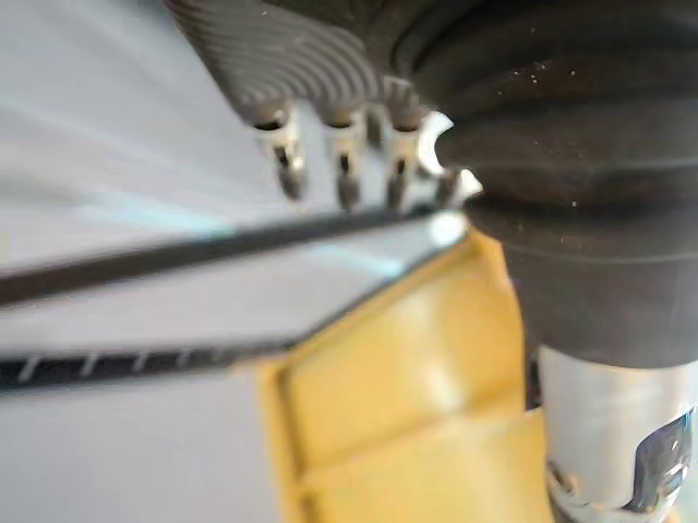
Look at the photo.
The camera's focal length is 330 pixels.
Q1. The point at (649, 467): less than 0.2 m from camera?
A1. Yes

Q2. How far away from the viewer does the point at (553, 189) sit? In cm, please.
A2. 7.0 cm

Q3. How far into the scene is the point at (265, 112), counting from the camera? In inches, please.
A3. 5.0 in

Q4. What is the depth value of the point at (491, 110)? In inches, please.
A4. 2.6 in

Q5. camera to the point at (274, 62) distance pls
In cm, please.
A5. 9.1 cm

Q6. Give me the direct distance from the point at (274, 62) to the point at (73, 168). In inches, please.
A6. 10.4 in

